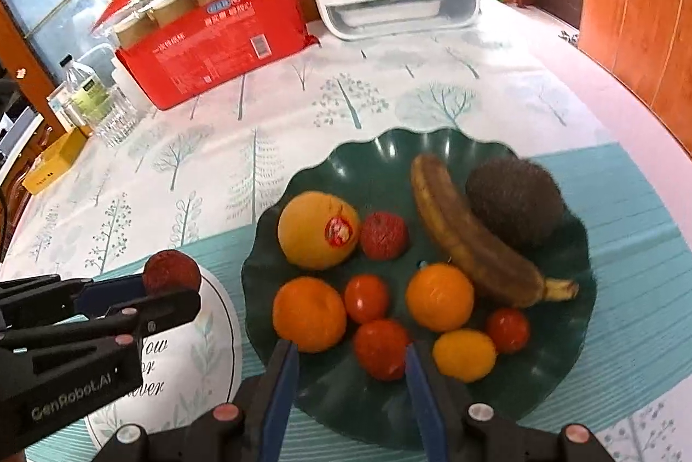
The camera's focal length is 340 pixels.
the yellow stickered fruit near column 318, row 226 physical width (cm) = 5
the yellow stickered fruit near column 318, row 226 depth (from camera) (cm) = 21
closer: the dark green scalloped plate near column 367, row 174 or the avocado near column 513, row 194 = avocado
